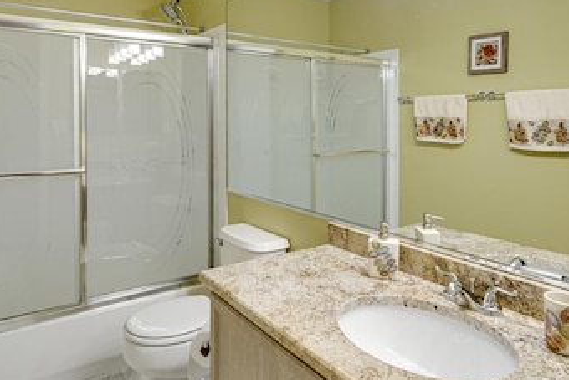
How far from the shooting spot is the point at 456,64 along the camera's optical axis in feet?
3.81

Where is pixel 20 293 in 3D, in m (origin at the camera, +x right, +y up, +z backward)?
(-1.37, -0.51, -2.24)

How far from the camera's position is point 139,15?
2797 mm

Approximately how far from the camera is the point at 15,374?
7.08ft

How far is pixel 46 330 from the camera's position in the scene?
222 centimetres

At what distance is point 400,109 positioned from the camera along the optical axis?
1328mm

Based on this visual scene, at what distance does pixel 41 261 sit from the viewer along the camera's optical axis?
2.27m

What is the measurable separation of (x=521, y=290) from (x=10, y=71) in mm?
2376

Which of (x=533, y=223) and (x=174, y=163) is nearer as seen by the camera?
(x=533, y=223)

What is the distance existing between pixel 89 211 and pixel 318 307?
1729mm

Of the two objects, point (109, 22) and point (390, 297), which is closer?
point (390, 297)

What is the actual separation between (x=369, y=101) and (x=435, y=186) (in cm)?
40

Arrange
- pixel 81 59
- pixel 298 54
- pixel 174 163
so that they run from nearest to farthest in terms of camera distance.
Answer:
pixel 298 54, pixel 81 59, pixel 174 163

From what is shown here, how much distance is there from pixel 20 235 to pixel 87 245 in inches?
13.1

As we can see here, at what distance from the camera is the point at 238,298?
1.15 m

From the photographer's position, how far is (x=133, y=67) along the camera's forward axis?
7.67ft

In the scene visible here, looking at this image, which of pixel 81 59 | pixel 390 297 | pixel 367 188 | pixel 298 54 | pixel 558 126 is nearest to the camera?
pixel 558 126

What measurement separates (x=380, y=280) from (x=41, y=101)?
1942 mm

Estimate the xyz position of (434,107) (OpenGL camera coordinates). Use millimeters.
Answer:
(463, 263, -1229)

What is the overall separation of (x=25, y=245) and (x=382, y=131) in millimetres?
1946

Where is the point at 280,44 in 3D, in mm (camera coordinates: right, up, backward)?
(-21, 734, -1929)

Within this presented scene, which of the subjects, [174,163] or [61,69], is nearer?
[61,69]

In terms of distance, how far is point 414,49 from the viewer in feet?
4.13
